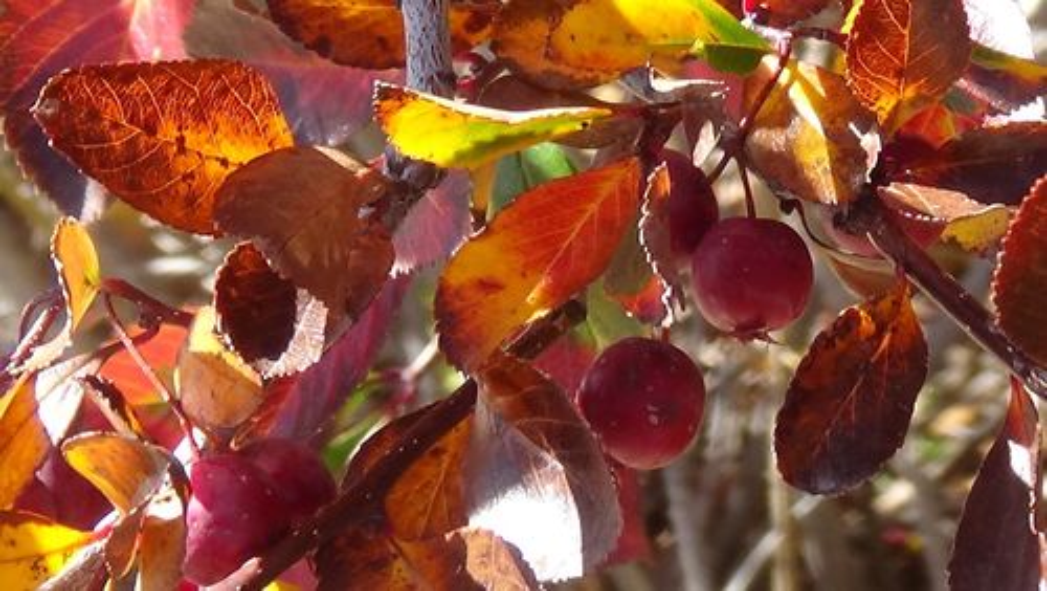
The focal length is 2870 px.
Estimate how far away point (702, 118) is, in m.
0.308
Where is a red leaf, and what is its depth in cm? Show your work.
Pixel: (853, 395)
Opposite edges: (803, 489), (907, 283)
Size in pixels = sqrt((907 - 803)^2 + (489 - 283)^2) = 231 px
Physical size ≈ 2.5 cm
Depth = focal length * physical size / size in pixels = 2870 * 2.5 / 231 = 31.1 cm
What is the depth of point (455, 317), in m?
0.307
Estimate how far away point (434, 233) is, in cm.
37.0
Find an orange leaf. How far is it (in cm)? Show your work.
Pixel: (164, 130)
Opposite edges: (36, 118), (292, 141)
Size in pixels = sqrt((292 - 36)^2 + (141 - 118)^2) = 257 px
Physical size ≈ 2.7 cm
Depth = focal length * physical size / size in pixels = 2870 * 2.7 / 257 = 30.2 cm
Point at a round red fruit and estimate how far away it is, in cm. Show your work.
Pixel: (643, 401)
Opposite edges: (627, 338), (660, 466)
Size in pixels = sqrt((660 - 627)^2 + (466 - 338)^2) = 132 px
Physical size ≈ 1.5 cm
Depth = focal length * physical size / size in pixels = 2870 * 1.5 / 132 = 32.6 cm
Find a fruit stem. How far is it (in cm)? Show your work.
Pixel: (754, 110)
Opposite edges: (710, 183), (790, 36)
Size in pixels = sqrt((790 - 710)^2 + (183 - 36)^2) = 167 px
Physical size ≈ 1.8 cm
Depth = focal length * physical size / size in pixels = 2870 * 1.8 / 167 = 30.9 cm
